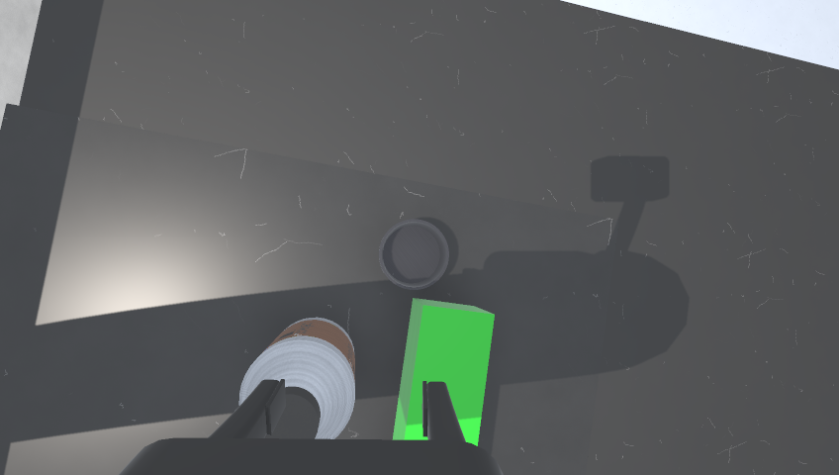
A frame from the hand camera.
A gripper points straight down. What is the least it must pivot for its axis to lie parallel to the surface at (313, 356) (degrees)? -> 35
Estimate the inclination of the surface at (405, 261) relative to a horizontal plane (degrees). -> 0
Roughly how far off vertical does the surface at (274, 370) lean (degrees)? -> 35
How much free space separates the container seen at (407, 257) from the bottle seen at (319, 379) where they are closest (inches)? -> 2
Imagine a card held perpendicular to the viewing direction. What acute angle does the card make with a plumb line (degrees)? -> 81
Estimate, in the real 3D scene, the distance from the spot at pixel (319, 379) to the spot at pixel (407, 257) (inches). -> 6
